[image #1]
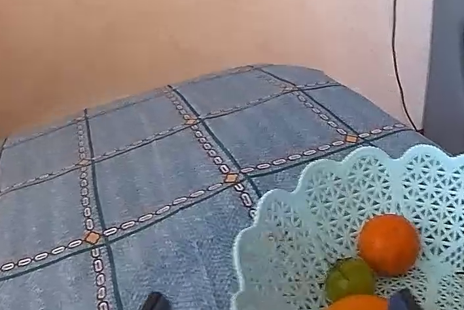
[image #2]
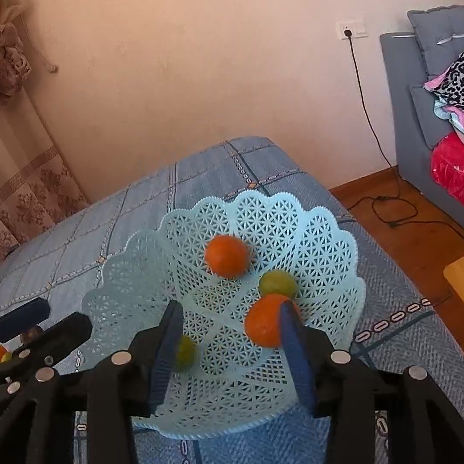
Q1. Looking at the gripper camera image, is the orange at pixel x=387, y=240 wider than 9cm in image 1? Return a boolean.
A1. False

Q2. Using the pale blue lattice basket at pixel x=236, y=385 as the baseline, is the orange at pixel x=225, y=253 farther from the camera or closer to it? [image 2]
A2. Farther

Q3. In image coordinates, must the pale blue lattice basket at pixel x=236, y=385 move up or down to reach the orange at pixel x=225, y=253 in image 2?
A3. Up

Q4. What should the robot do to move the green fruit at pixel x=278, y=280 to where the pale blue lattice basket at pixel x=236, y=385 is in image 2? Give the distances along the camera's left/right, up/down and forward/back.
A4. 3.1cm left, then 6.8cm down, then 3.3cm back

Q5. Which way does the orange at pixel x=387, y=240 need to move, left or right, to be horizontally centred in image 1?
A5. Left

